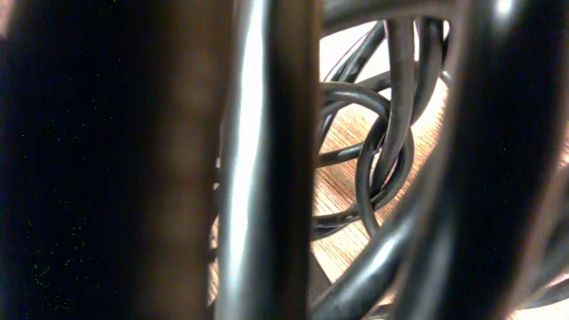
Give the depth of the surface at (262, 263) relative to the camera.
Around 0.057 meters
